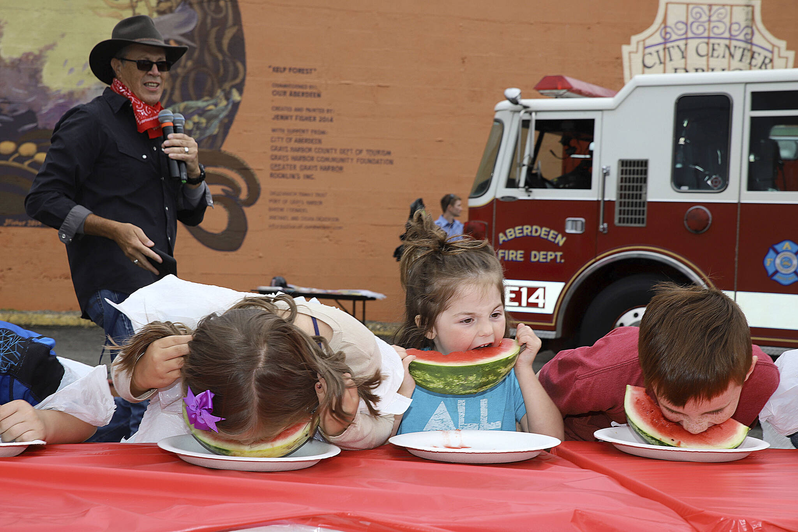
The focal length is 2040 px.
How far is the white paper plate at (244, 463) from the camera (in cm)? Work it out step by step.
Endpoints: (157, 445), (339, 453)
True span ≈ 34.0 cm
Span in pixels = √((339 - 157)² + (453 - 445)²) = 182 px
Distance from the camera = focal length · true span / span in pixels = 2040 · 34.0 / 182 = 381.1 cm
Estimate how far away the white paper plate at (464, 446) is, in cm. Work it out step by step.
Endpoints: (389, 442), (561, 442)
True span ≈ 36.9 cm
Span in pixels = 561 - 389 = 172 px
Distance from the camera = focal length · true span / span in pixels = 2040 · 36.9 / 172 = 437.7 cm
